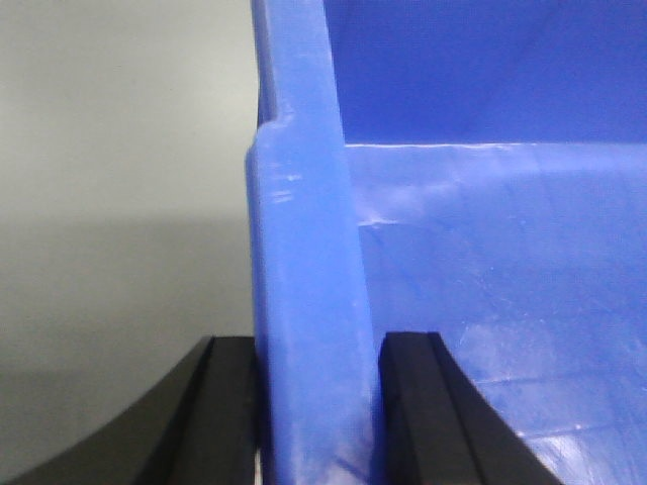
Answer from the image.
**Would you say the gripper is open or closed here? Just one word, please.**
Closed

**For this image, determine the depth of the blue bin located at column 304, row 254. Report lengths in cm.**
9.3

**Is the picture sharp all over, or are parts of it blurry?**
Parts of it are blurry, especially the pale grey area on the left.

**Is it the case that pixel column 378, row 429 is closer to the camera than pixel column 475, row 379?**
Yes.

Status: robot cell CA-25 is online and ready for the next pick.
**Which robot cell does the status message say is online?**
The status message says robot cell CA-25 is online.

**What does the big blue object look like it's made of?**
It looks like it's made of smooth, slightly shiny plastic.

